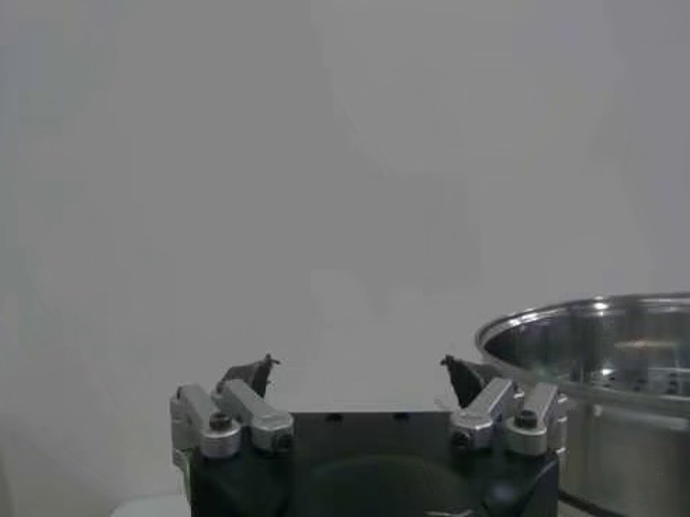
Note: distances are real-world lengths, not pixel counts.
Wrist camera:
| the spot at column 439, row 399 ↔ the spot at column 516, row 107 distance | 409 mm |
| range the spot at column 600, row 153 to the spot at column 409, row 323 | 344 mm |
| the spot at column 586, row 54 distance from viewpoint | 609 mm |
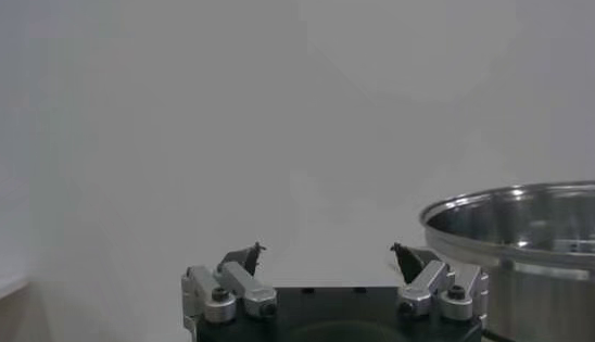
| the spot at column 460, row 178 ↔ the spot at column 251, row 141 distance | 373 mm |
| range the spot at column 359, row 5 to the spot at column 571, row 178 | 488 mm |
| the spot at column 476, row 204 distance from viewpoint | 414 mm |
